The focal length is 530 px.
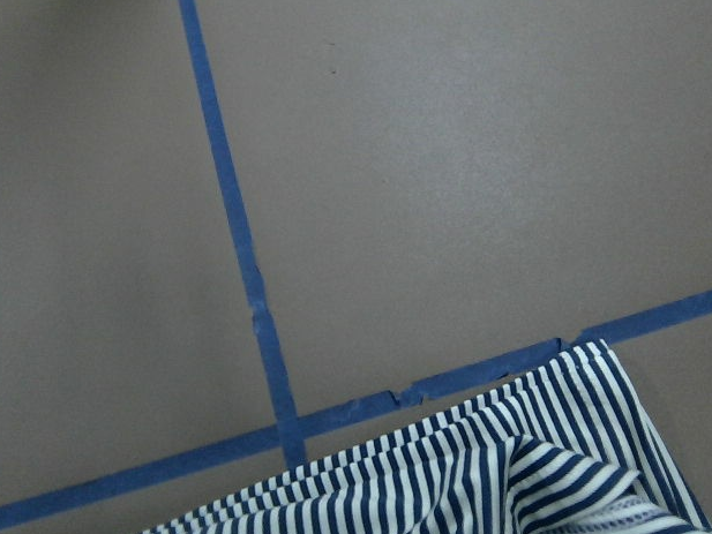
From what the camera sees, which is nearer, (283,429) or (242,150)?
(283,429)

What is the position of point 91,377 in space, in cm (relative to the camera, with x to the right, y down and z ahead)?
(-12.6, 5.3, 25.4)

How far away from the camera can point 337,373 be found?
0.796 feet

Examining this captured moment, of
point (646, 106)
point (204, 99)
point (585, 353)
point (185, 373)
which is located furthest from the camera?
point (204, 99)

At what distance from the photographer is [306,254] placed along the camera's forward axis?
0.266m

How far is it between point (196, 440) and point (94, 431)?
49 mm

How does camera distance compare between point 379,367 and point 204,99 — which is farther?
point 204,99

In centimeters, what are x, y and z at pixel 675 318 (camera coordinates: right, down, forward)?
(14.1, 2.3, 23.6)

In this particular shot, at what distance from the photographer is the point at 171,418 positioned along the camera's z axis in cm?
24.3

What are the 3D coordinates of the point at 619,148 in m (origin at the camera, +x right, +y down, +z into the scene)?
(0.134, -0.060, 0.271)

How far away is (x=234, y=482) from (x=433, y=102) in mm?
215

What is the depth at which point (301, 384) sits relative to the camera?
242 mm

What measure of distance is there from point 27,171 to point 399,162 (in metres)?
0.211

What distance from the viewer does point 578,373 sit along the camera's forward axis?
0.225 m

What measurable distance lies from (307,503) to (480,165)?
180 millimetres

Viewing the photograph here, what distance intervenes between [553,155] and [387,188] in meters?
0.086

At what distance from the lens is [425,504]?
214 mm

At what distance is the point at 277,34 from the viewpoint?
0.321 m

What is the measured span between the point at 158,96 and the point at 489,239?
0.682 feet

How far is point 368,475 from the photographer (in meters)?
0.221

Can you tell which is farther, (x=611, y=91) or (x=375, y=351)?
(x=611, y=91)

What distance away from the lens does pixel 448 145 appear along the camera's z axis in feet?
0.920

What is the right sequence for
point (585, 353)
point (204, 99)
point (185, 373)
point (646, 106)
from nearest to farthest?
point (585, 353) < point (185, 373) < point (646, 106) < point (204, 99)
